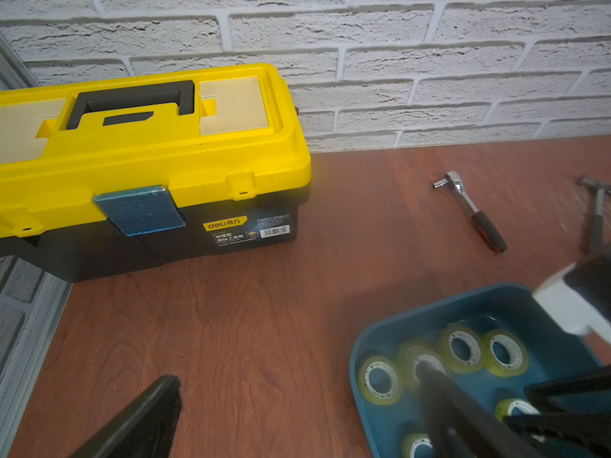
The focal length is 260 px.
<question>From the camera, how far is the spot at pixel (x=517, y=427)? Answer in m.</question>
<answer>0.229</answer>
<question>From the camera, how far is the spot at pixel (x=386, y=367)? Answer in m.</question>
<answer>0.298</answer>
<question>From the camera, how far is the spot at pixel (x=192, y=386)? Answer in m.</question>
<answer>0.300</answer>
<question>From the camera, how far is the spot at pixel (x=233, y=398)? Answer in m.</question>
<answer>0.293</answer>
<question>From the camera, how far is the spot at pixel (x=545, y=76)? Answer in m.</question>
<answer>0.465</answer>
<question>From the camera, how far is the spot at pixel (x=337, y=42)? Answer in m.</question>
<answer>0.395</answer>
